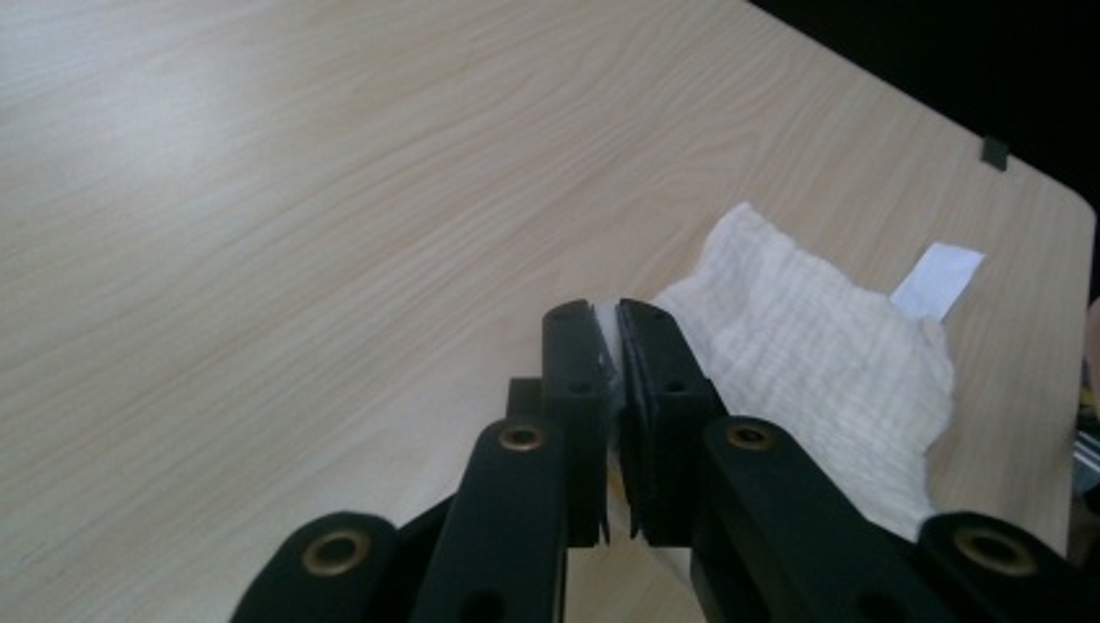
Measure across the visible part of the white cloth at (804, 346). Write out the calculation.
Actual span ≈ 13.5 cm
Endpoints: (698, 264), (930, 443)
Apparent span = sqrt((930 - 698)^2 + (443 - 264)^2) = 293 px
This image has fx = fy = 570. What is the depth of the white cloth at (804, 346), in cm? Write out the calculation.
Depth = focal length * actual span / apparent span = 570 * 13.5 / 293 = 26.3 cm
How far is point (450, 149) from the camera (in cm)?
31.2
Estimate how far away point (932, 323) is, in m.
0.310
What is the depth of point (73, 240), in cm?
23.0
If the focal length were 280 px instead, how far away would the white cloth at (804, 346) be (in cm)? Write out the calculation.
Depth = focal length * actual span / apparent span = 280 * 13.5 / 293 = 12.9 cm
